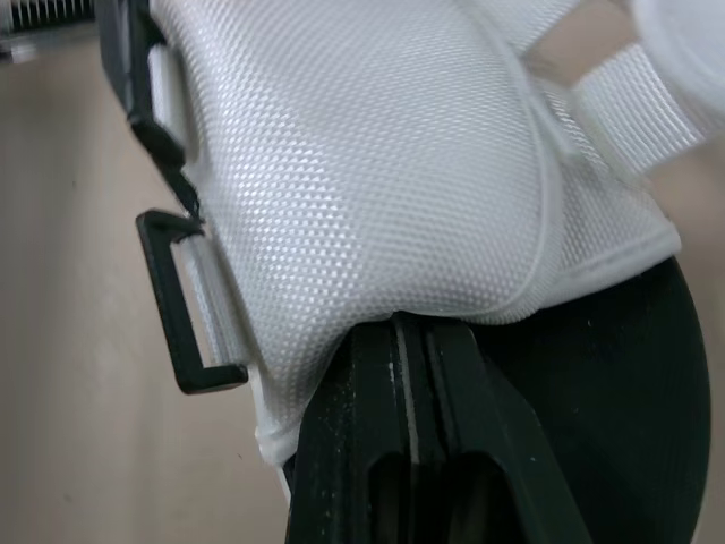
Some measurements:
**Does the point at (378, 67) fall at a range of less than 50 millimeters from the camera? Write 1 for yes and 0 for no.**
0

**From the camera's point of view, is the point at (343, 367) more than 41 millimeters away? Write 1 for yes and 0 for no.**
1

**Please report the distance between the lens and the point at (206, 188).**
89 millimeters.

**How far away does the point at (198, 288) sit from the point where this was shot?**
81 millimeters.

**At what distance from the camera does the point at (287, 178) appear?**
78 millimeters.

**depth of the point at (228, 322)**
81 millimeters.

